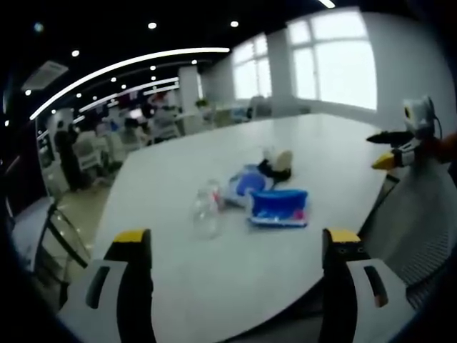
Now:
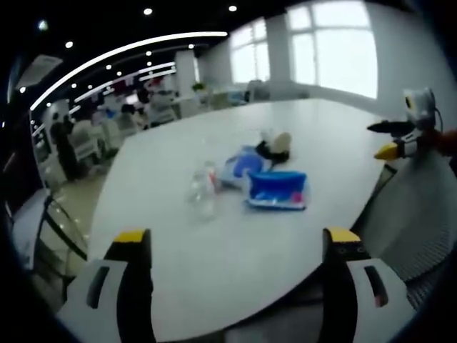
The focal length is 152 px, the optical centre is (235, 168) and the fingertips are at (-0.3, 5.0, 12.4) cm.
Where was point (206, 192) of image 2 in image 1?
[209, 210]
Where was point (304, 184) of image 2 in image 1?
[305, 201]
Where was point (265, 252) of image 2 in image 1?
[267, 268]
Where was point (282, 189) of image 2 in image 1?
[284, 207]
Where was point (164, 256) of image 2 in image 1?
[167, 269]
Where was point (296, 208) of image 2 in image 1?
[298, 225]
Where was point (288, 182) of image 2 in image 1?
[289, 200]
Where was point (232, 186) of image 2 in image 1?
[235, 204]
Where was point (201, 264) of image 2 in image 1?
[203, 278]
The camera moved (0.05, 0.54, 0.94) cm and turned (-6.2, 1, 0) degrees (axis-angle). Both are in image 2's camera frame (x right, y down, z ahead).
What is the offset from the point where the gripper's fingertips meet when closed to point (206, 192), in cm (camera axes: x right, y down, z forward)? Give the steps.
In image 1: (209, 210)
Lens distortion: small
Corrected for the turn = (209, 210) rotated by (6.2, -1, 0) degrees = (207, 193)
Disparity in x = 207 − 206 = 1 px, too small to triangulate
Depth by eye ≈ 30.0 cm
Right of the camera = (x − centre x) × depth / focal length = (206 − 235) × 30.0 / 152 = -5.7 cm
Down from the camera = (y − centre y) × depth / focal length = (192 − 168) × 30.0 / 152 = 4.7 cm
Offset = (right, down, depth) − fingertips = (-5.7, 4.7, 30.0) − (-0.3, 5.0, 12.4) = (-5.4, -0.3, 17.6) cm
Would closing now pinch that exact spot? no
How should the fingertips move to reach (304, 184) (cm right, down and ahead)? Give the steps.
In image 1: (305, 201)
Lens distortion: small
Corrected for the turn = (305, 201) rotated by (6.2, -1, 0) degrees = (301, 184)
Disparity in x = 301 − 304 = -3 px, too small to triangulate
Depth by eye ≈ 30.1 cm
Right of the camera ≈ 14.9 cm
Down from the camera ≈ 3.5 cm
Offset = (right, down, depth) − fingertips = (14.9, 3.5, 30.1) − (-0.3, 5.0, 12.4) = (15.2, -1.5, 17.7) cm
Would closing now pinch that exact spot? no
